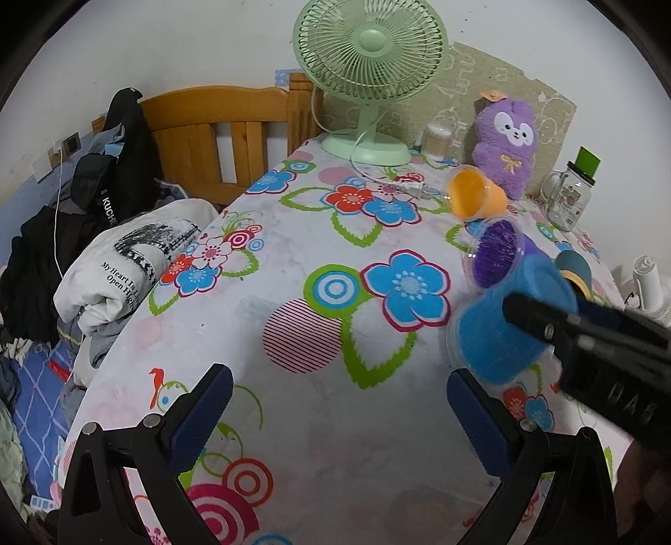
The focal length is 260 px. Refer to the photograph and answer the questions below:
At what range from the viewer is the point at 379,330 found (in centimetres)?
19.1

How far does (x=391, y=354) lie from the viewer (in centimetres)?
17.9

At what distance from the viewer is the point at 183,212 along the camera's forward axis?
45.7 centimetres

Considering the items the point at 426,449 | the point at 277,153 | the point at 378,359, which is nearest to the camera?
the point at 426,449

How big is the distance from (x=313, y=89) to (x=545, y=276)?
52.4 cm

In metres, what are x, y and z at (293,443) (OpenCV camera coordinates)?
(-0.026, 0.090, 0.134)

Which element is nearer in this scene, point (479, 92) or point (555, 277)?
point (555, 277)

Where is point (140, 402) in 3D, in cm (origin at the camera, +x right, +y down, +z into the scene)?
(-13.8, 7.7, 12.9)

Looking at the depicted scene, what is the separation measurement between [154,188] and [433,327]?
0.867 m

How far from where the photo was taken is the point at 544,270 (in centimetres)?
12.7

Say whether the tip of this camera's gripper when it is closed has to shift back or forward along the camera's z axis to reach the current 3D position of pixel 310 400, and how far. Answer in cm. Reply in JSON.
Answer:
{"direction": "forward", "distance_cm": 2.2}

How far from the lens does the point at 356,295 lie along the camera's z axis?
0.691 feet

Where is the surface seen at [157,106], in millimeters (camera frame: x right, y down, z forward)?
(-525, -542, 457)

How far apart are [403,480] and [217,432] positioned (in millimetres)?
118

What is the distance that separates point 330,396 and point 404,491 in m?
0.080

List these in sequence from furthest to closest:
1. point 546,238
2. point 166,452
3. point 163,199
1. point 163,199
2. point 546,238
3. point 166,452

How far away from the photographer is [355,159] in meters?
0.394

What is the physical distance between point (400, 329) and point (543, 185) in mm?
557

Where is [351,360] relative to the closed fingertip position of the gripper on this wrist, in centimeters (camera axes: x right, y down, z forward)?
(0.9, 1.2, 4.3)

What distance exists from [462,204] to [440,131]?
232 mm

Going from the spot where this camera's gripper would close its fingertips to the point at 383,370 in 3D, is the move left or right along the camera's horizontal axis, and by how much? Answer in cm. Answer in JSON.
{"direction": "right", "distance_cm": 3.2}

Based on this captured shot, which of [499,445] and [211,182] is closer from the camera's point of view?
[499,445]

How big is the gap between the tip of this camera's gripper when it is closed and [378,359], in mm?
55

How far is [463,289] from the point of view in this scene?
229 mm

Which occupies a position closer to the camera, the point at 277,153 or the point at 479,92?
the point at 479,92

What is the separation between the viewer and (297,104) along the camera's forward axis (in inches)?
17.36

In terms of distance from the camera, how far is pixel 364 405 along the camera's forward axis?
6.06 inches
